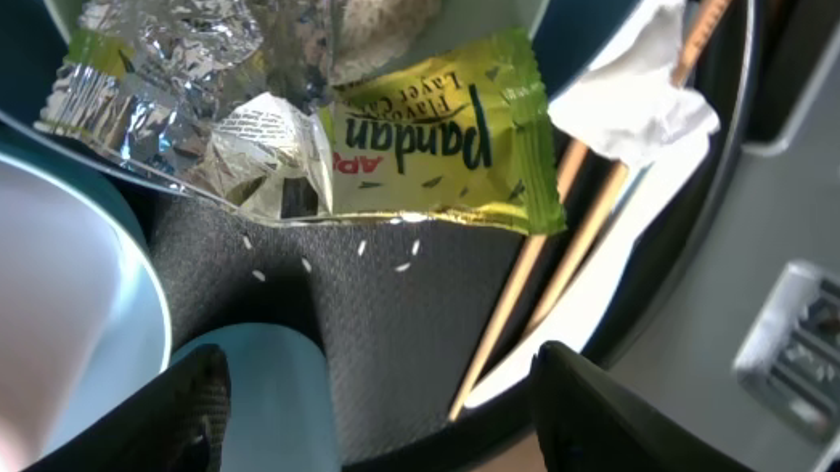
Between the white tissue at (635, 98) and the chopsticks at (604, 211), the one closer to the gripper's fingertips is the white tissue.
direction to move the yellow-green wrapper at (436, 137) to reach the chopsticks at (604, 211), left or right: right
The way the yellow-green wrapper at (436, 137) must go, vertically in the frame, to land at the chopsticks at (604, 211) is down.
